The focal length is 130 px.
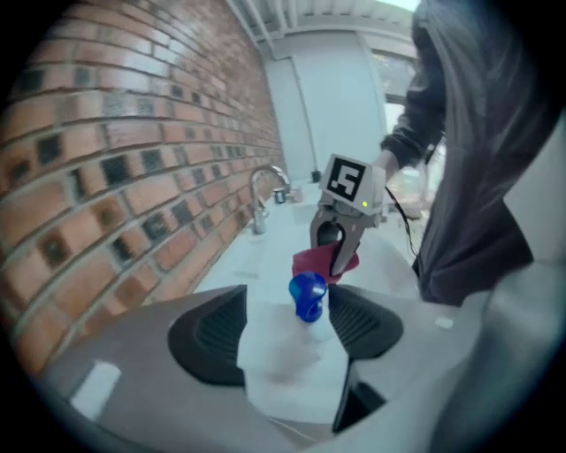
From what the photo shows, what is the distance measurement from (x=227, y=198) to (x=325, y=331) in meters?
0.46

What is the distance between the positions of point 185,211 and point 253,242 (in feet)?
0.86

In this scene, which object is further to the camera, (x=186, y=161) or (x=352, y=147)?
(x=352, y=147)

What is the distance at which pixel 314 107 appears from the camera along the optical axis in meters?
1.30

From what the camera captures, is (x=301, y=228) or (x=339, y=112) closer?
(x=301, y=228)

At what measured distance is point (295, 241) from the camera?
19.79 inches

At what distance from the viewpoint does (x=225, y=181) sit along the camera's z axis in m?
0.43

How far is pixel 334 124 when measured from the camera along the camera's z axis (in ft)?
4.47

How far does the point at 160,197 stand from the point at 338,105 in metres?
1.96

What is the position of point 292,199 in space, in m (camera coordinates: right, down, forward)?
(0.054, -0.159, 0.895)

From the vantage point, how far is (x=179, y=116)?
0.22 meters

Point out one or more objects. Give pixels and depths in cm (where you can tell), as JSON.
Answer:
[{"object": "red cloth", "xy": [315, 264], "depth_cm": 21.3}, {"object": "white washbasin", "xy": [259, 257], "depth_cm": 41.8}, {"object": "white soap bottle", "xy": [280, 357]}]

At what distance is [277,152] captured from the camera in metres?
1.24

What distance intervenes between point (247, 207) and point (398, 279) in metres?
0.58

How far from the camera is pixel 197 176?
30.5 centimetres

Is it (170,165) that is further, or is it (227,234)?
(227,234)

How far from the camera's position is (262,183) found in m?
0.78

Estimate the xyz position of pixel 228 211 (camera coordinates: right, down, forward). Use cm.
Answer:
(-18.9, -4.1, 43.5)
